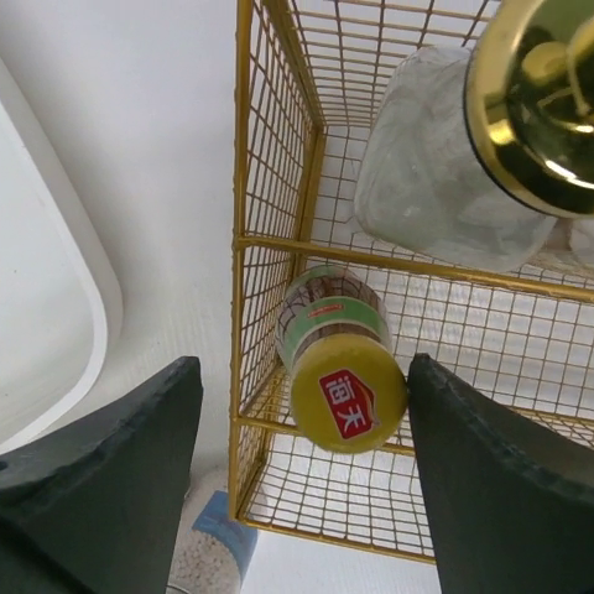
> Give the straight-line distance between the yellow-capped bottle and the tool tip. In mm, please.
19
